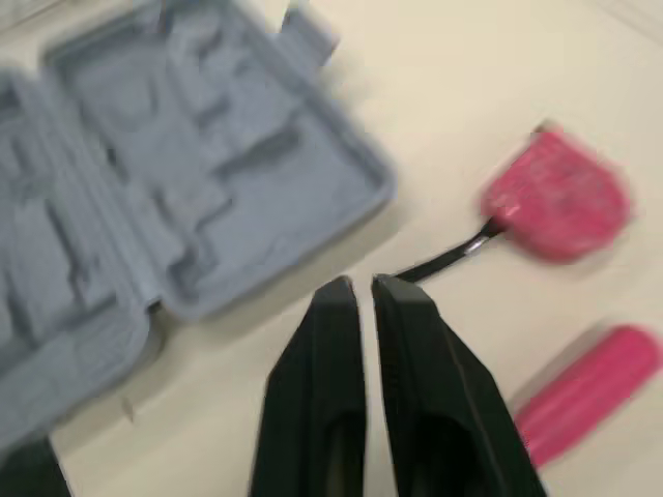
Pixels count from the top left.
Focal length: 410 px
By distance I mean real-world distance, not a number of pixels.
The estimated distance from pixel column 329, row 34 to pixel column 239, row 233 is 11.1 centimetres.
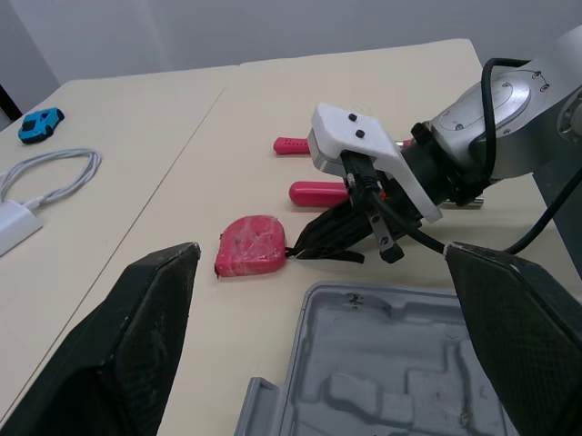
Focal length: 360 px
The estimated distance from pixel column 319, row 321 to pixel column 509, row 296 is 18.9 centimetres.
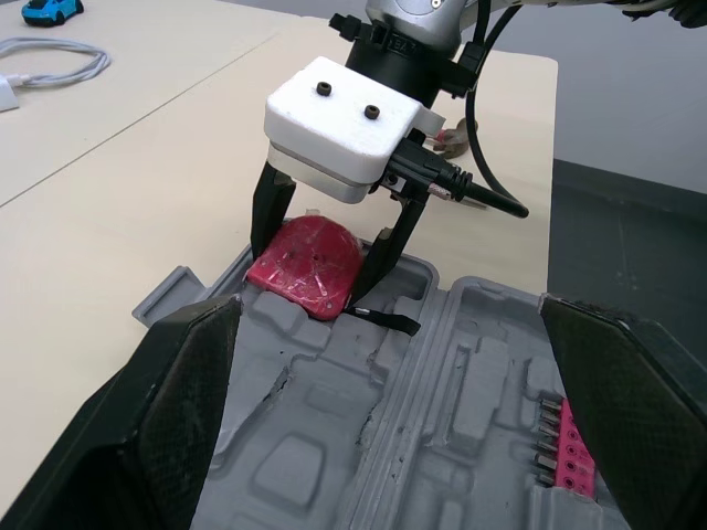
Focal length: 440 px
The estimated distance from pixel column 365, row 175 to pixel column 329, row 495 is 13.7 centimetres.
